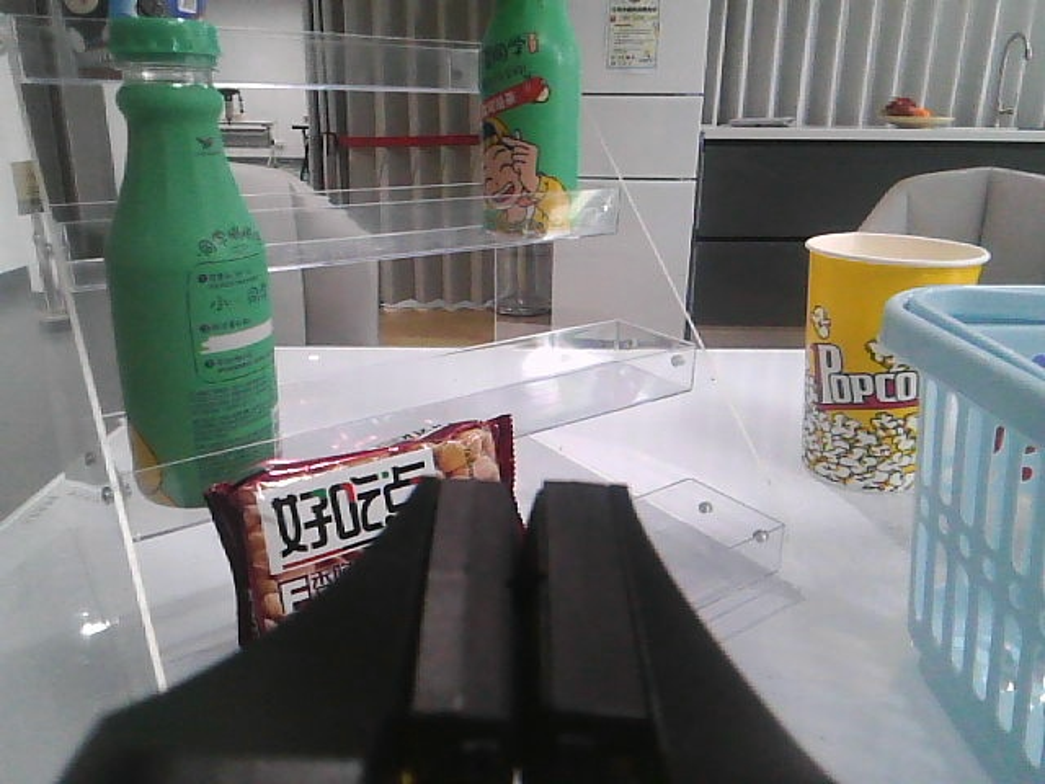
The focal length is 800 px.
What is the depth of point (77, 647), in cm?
42.1
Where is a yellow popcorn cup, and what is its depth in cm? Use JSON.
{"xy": [861, 396], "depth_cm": 57.7}
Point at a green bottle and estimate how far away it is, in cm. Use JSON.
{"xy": [186, 270], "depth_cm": 32.9}
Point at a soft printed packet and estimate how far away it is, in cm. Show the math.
Location: (296, 521)
Opposite edges: (230, 564), (511, 448)
Span in pixels = sqrt((511 - 230)^2 + (564 - 448)^2) = 304 px
Real span ≈ 13.7 cm
Depth = focal length * real span / span in pixels = 800 * 13.7 / 304 = 36.1 cm
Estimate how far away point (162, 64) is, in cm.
31.5
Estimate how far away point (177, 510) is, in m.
0.351
